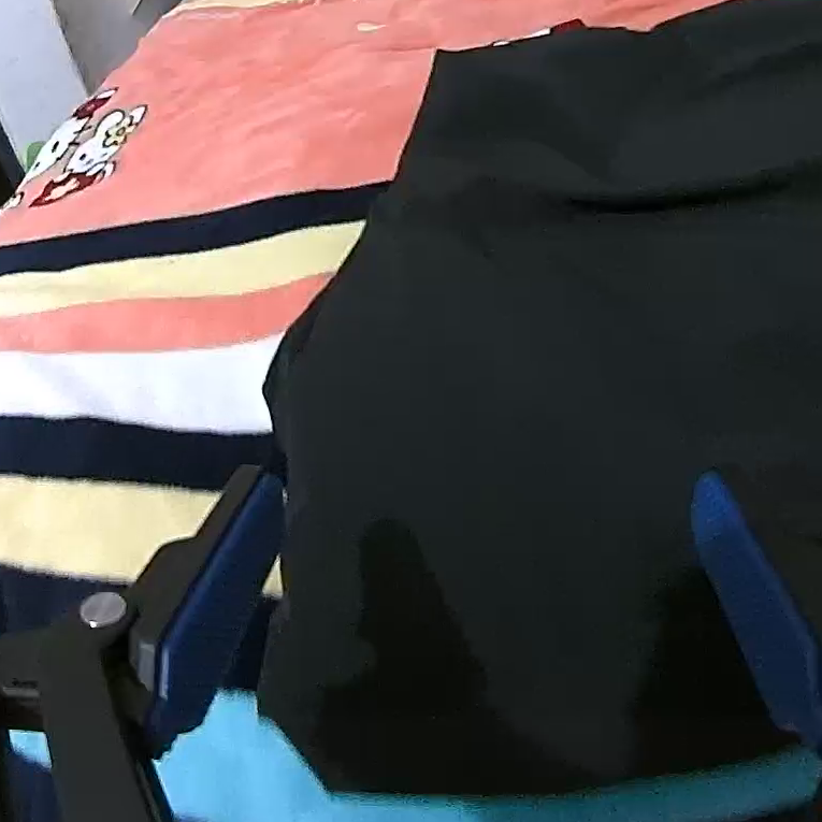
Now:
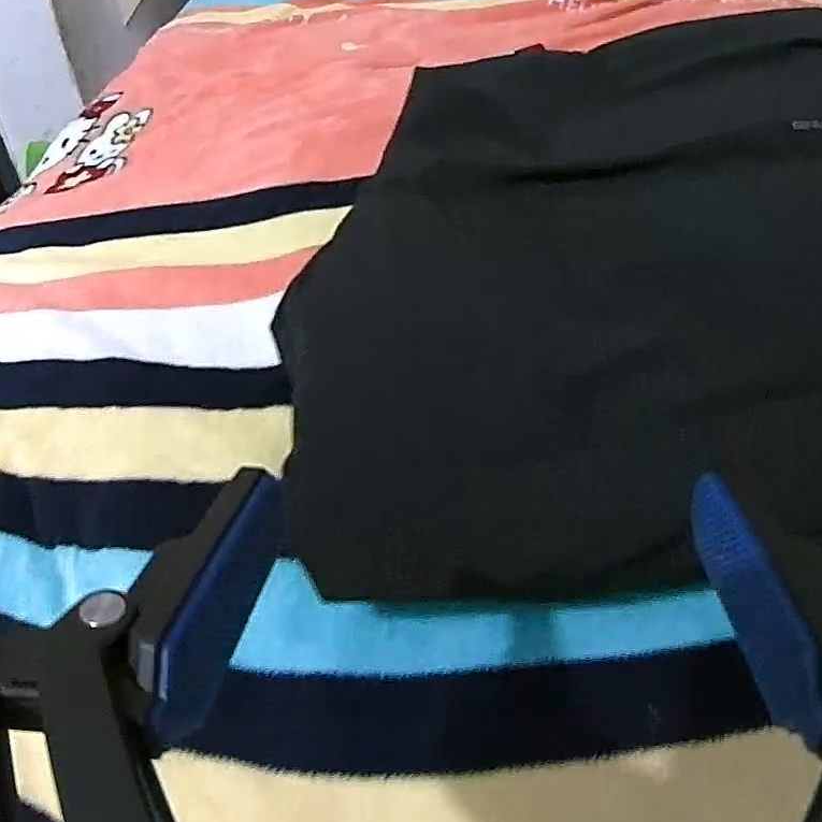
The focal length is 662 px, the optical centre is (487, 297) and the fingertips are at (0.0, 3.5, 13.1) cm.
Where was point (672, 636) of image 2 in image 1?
[721, 808]
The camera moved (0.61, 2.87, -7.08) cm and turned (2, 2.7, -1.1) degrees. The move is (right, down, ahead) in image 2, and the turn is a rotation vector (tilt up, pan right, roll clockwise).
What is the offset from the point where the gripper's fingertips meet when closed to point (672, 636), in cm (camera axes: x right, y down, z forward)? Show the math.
Same point in image 1: (721, 808)
Lens distortion: too large to triangulate
Depth ≈ 20.7 cm
Right of the camera ≈ 6.6 cm
Down from the camera ≈ 12.1 cm
Offset = (right, down, depth) − fingertips = (6.6, 12.1, 20.7) − (0.0, 3.5, 13.1) = (6.6, 8.6, 7.6) cm
Between the fingers? no
